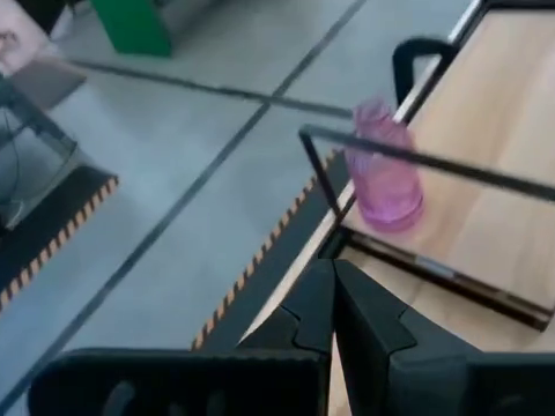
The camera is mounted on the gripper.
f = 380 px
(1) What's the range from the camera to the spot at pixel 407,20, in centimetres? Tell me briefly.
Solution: Somewhere near 224 centimetres.
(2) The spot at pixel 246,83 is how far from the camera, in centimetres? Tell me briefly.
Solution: About 241 centimetres.
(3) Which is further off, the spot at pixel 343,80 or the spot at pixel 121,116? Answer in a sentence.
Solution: That's the spot at pixel 121,116.
